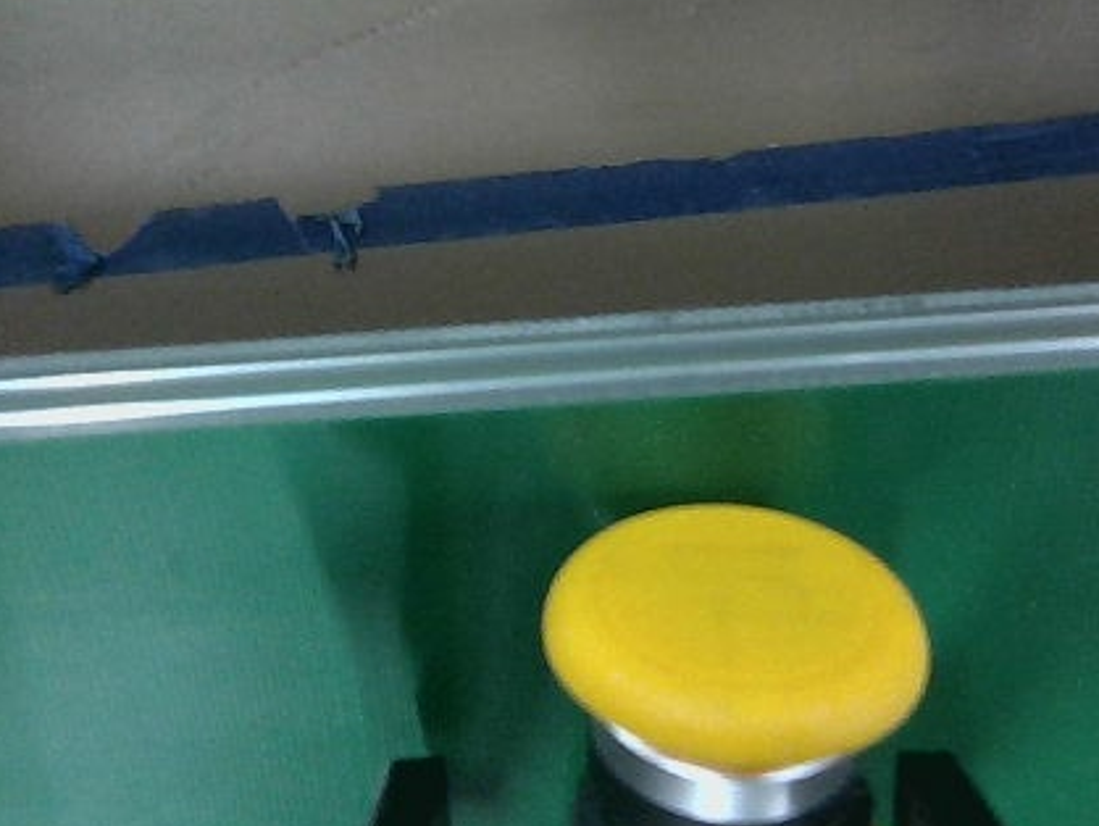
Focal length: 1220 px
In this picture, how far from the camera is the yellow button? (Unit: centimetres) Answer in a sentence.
The yellow button sits about 12.7 centimetres away.
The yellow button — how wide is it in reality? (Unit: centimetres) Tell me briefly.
Looks like 4.1 centimetres.
